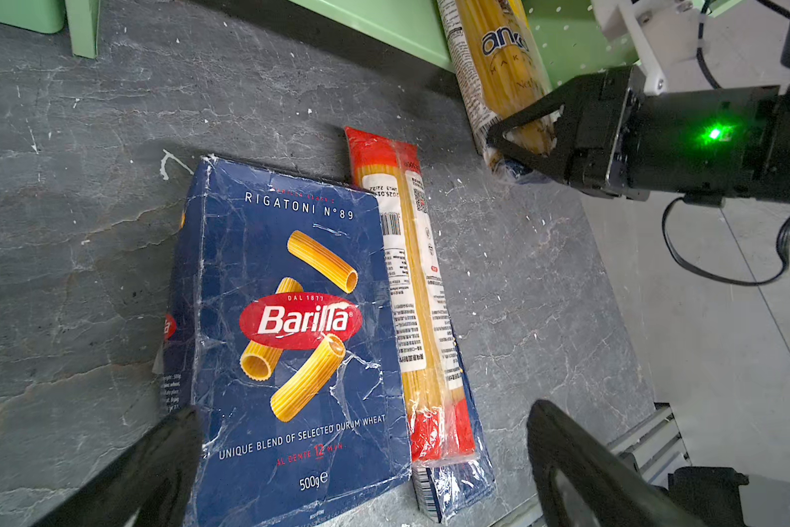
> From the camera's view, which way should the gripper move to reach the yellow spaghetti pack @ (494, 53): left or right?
Right.
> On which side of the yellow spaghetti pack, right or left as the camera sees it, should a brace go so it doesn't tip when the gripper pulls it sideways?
Left.
